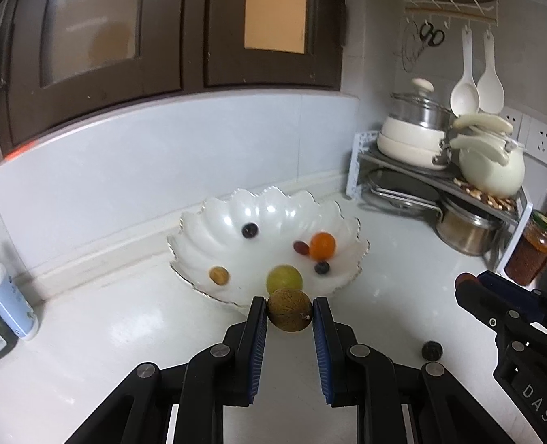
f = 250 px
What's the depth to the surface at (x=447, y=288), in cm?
The depth is 33.7 cm.
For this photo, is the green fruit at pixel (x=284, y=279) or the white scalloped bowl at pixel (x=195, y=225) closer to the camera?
The green fruit is closer to the camera.
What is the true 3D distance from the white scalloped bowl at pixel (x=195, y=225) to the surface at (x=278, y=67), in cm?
Around 37.3 cm.
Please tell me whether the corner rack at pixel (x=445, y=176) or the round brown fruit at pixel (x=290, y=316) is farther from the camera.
The corner rack is more distant.
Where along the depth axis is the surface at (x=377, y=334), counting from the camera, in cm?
27.9 cm from the camera.
